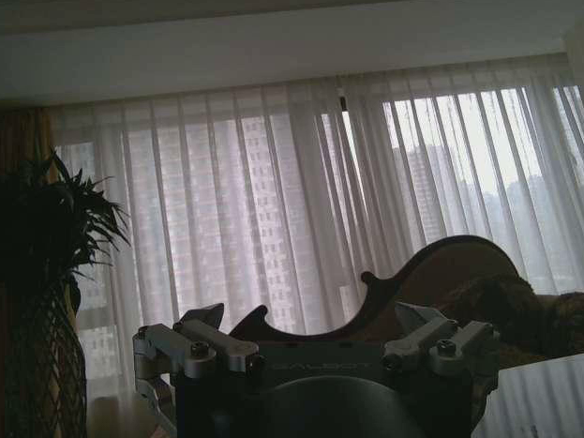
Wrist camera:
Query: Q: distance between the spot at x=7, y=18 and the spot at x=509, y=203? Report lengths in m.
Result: Around 3.05 meters, point to point.
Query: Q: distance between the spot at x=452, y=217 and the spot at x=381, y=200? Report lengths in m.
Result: Around 0.52 meters, point to point.
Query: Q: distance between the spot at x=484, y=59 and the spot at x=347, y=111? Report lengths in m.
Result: Around 0.99 meters, point to point.
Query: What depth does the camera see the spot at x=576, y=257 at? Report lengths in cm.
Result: Somewhere near 258 centimeters.
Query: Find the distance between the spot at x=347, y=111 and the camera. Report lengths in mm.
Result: The depth is 2639 millimeters.
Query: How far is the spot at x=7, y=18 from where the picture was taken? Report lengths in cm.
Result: 156 centimeters, roughly.
